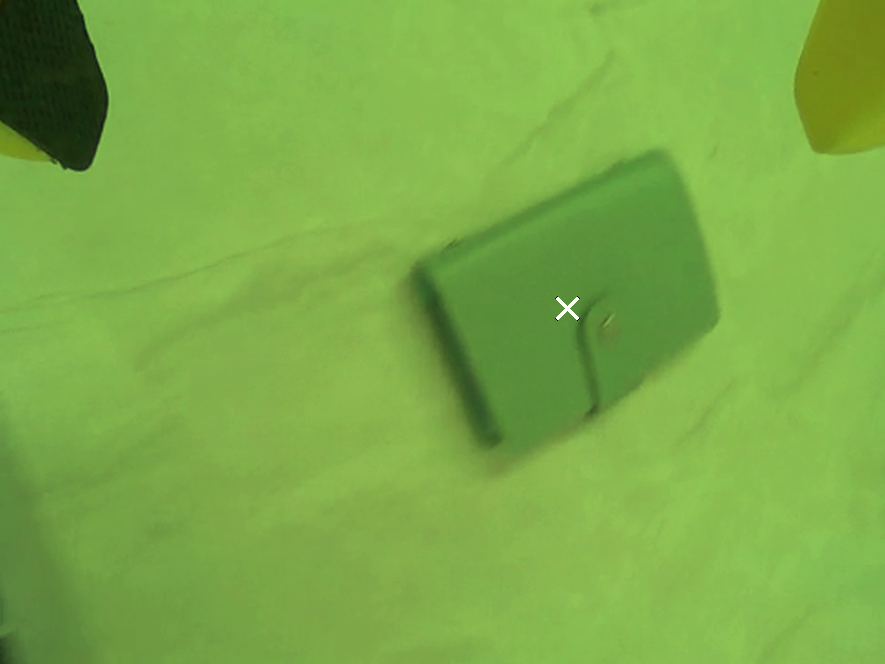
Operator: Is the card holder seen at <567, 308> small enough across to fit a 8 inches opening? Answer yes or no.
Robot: Yes
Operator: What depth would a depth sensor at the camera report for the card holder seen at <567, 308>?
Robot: 9.9 inches
